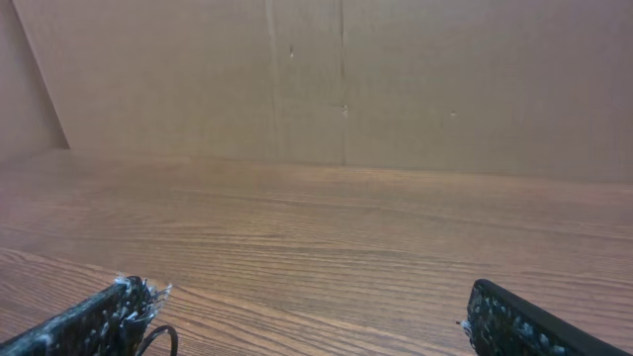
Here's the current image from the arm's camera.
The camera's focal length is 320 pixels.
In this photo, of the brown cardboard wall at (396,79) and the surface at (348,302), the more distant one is the brown cardboard wall at (396,79).
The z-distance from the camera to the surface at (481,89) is 53.0 centimetres.
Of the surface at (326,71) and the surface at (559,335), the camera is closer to the surface at (559,335).
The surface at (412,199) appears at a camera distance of 52.0 centimetres.
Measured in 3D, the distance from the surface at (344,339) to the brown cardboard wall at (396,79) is 44.0 centimetres.
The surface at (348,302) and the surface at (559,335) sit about 29.2 centimetres from each other.
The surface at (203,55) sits 67.3 centimetres from the camera.
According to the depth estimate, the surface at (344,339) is 29.5 centimetres from the camera.
